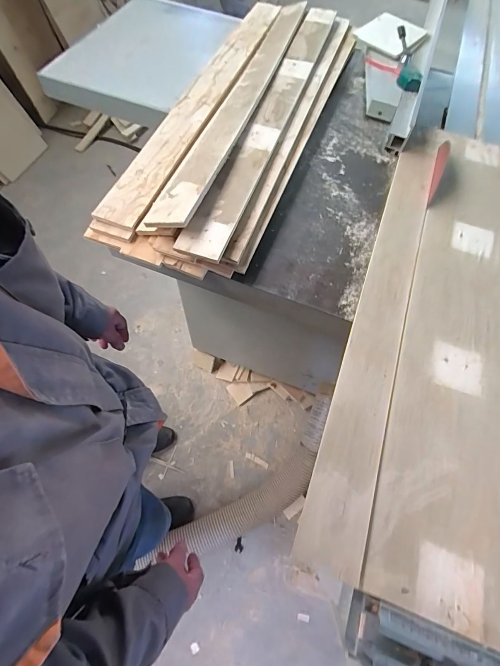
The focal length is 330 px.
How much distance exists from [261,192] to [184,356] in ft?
2.895

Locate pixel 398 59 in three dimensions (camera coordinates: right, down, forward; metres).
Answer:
(0.546, -1.005, 1.213)

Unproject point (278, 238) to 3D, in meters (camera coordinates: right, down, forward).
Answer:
(0.065, -0.212, 0.741)

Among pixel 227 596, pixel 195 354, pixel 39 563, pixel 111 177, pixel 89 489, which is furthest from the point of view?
pixel 111 177

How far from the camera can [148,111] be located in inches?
37.59

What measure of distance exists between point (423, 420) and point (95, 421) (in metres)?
0.505

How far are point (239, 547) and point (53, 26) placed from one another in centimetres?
273.8

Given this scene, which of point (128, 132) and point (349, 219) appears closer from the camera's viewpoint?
point (349, 219)

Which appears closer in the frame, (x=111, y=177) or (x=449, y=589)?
(x=449, y=589)

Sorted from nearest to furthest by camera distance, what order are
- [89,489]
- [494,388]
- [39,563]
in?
[39,563], [89,489], [494,388]

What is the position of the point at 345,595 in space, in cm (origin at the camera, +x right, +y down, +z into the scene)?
(17.0, 46.8, 58.7)

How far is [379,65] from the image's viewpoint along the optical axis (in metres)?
1.198

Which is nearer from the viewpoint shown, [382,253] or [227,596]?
[382,253]

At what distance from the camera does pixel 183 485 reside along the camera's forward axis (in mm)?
1224

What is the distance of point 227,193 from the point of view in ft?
2.312

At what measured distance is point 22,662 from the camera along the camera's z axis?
17.4cm

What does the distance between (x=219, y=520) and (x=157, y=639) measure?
0.767 meters

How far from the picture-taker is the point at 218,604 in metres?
1.064

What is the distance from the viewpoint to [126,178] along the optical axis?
2.461 ft

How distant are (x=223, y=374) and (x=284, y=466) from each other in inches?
17.28

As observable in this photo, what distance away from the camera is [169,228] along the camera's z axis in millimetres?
635

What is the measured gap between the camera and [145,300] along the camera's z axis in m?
1.569

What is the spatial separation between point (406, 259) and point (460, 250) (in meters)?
0.167
